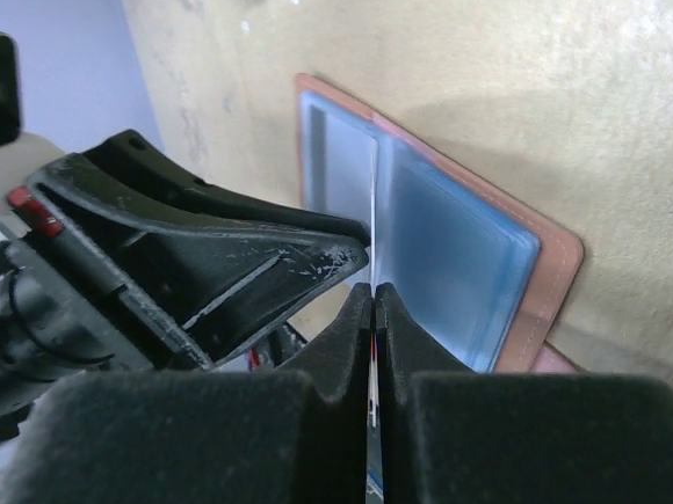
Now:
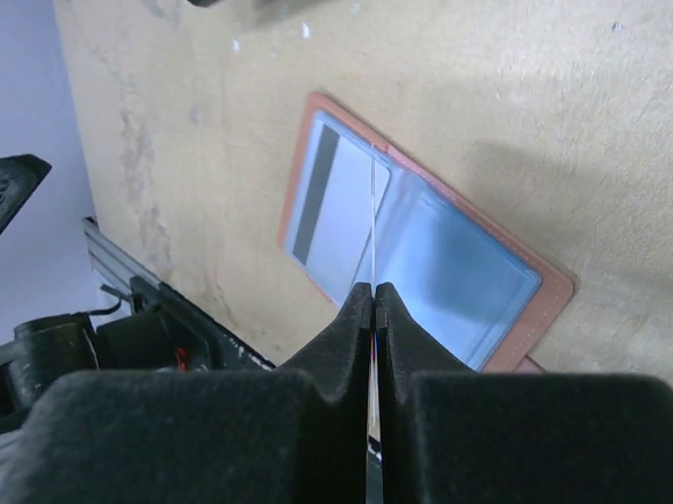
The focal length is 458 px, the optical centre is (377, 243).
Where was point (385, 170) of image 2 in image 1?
[372, 140]
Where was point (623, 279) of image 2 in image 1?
[645, 259]
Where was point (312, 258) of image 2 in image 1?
hidden
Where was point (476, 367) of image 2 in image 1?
[487, 367]
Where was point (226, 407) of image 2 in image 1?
on the gripper
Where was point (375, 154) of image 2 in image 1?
[360, 125]
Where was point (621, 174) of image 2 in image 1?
[629, 113]
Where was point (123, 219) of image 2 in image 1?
hidden
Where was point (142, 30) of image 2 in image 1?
[181, 27]
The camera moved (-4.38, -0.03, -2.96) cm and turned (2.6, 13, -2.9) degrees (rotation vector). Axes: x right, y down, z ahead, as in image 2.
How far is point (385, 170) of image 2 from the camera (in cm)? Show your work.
Same point in image 1: (372, 140)
Lens distortion: small
Corrected for the turn = (372, 140) rotated by (-2.6, -13, 2.9) degrees = (271, 156)
Shift in x = 271 − 385 = -114 px
Pixels from centre = 271 − 377 = -106 px
Depth = (focal length × move right − pixels from centre × move ahead) ÷ shift = (458 × (-4.38) − (-106) × (-2.96)) ÷ (-114) = (-2006.04 − 313.76) ÷ (-114) = -2319.8 ÷ (-114) = 20.3 cm
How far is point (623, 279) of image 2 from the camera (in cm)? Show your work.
Same point in image 1: (645, 259)
Lens distortion: small
Corrected for the turn = (645, 259) rotated by (-2.6, -13, 2.9) degrees = (519, 287)
Shift in x = 519 − 623 = -104 px
Pixels from centre = 519 − 377 = 142 px
Depth = (focal length × move right − pixels from centre × move ahead) ÷ shift = (458 × (-4.38) − 142 × (-2.96)) ÷ (-104) = (-2006.04 − (-420.32)) ÷ (-104) = -1585.72 ÷ (-104) = 15.2 cm
